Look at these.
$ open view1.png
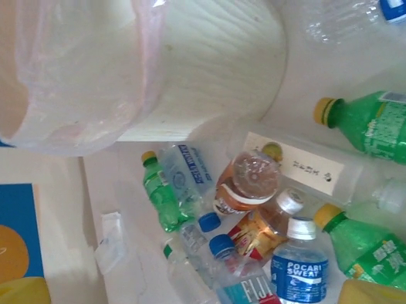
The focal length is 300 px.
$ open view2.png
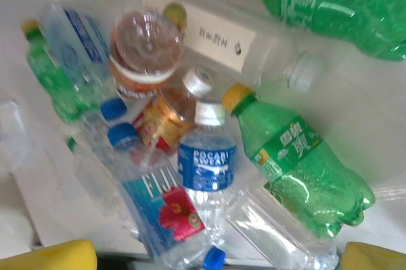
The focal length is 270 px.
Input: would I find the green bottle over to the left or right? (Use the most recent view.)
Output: right
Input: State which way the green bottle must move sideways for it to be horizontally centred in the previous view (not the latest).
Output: left
